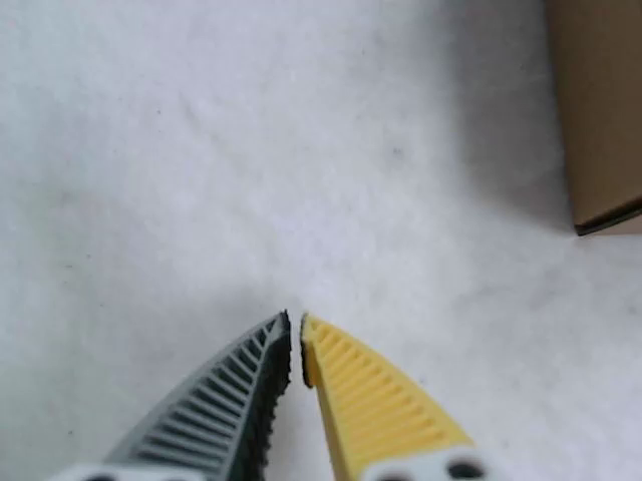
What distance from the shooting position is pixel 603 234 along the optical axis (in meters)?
0.168

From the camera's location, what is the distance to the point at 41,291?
190 millimetres

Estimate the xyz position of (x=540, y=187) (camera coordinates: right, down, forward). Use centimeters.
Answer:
(8.8, -1.9, 17.7)

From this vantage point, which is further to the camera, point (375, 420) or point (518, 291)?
point (518, 291)

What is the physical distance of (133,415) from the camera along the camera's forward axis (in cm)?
18.2

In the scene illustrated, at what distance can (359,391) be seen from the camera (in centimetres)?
10.2

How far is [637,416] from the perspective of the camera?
0.166 meters

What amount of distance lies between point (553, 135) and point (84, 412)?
21.5cm

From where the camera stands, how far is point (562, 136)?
0.584 ft

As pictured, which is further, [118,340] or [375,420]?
[118,340]

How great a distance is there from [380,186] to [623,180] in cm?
8.0

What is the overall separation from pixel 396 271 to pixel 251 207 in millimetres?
64

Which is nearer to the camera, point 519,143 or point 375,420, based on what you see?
point 375,420

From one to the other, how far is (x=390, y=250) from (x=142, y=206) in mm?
104

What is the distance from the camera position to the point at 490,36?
18.4 cm

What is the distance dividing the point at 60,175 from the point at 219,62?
8.3 cm

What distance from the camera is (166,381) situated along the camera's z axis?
0.182 metres

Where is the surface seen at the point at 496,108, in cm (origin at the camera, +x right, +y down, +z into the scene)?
(7.3, -5.1, 18.2)

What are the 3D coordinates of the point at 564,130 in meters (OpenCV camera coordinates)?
(0.097, -0.041, 0.175)

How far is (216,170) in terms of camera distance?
0.621 ft

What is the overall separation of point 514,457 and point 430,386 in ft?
0.128
